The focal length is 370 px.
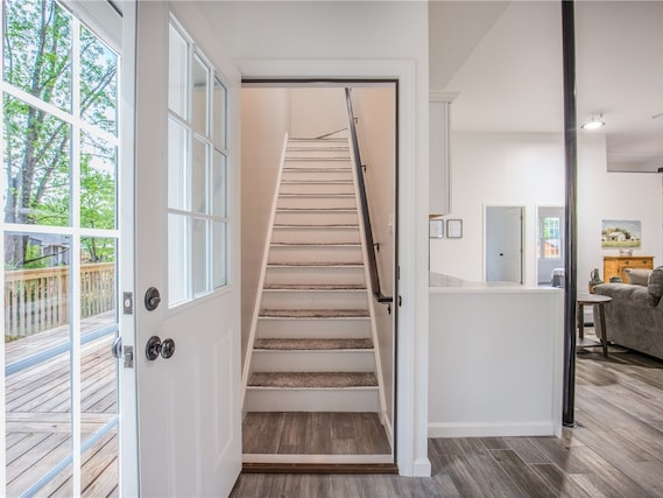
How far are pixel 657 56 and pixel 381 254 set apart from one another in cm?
348

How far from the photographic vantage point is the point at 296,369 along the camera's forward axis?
280 centimetres

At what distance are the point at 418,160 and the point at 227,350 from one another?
1.35 metres

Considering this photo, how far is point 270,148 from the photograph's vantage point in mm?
3921

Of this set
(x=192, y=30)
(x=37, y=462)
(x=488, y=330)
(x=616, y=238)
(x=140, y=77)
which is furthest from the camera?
(x=616, y=238)

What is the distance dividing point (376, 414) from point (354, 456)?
54cm

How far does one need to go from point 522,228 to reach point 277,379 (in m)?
5.55

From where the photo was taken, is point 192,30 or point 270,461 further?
point 270,461

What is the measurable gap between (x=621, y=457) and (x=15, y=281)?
10.4 feet

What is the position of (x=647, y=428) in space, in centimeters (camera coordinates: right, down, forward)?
(213, 121, 250)

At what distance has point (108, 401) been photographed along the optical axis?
2252mm

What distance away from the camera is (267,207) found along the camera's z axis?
3799 millimetres

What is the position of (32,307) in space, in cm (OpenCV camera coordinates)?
(-118, 23, 142)

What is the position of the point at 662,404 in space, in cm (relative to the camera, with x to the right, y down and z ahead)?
(256, 120, 288)

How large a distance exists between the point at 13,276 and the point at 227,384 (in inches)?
37.2

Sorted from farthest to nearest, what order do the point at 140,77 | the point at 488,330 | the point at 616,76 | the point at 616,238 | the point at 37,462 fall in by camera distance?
the point at 616,238 > the point at 616,76 > the point at 488,330 > the point at 37,462 > the point at 140,77

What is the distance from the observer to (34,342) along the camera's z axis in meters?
1.48

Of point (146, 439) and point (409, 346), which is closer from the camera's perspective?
point (146, 439)

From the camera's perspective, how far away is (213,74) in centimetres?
155

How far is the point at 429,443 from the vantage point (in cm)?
230

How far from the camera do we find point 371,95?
367cm

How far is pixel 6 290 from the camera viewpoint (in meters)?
1.24

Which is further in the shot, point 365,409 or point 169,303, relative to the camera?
point 365,409
